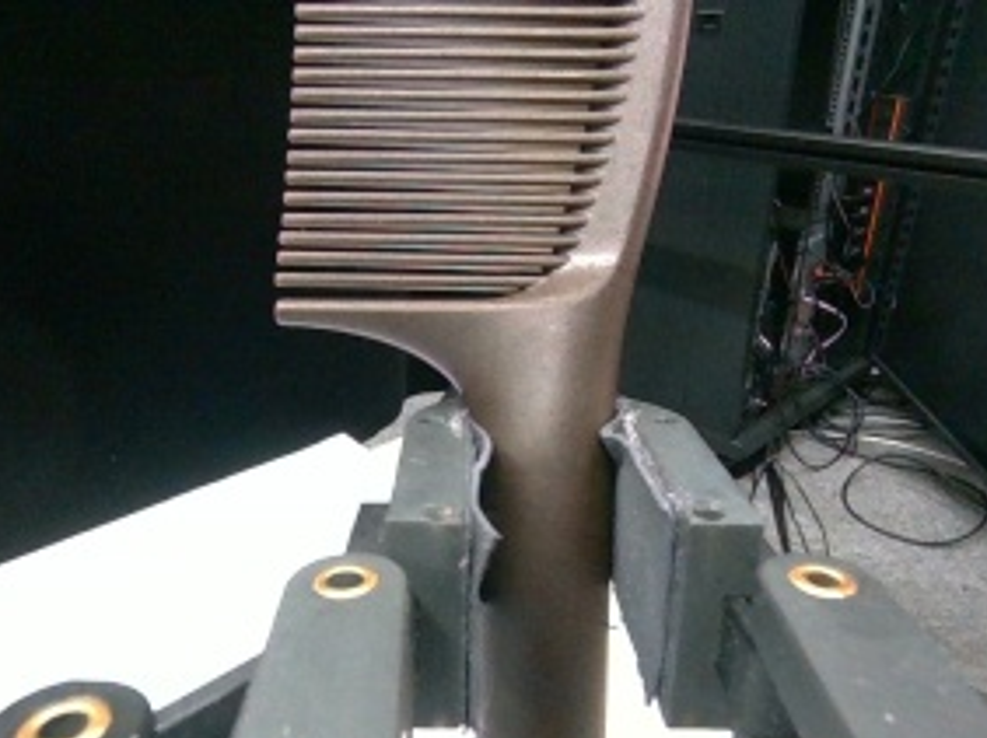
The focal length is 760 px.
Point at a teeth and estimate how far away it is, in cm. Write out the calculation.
Pixel: (456, 96)
Endpoints: (292, 146), (607, 146)
Span in pixels = 607 - 292 = 315 px
Actual span: about 4.0 cm
Depth = focal length * actual span / span in pixels = 760 * 4.0 / 315 = 9.7 cm
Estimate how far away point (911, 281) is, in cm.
169.7
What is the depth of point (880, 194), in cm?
170.0
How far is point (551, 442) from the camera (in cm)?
9.6
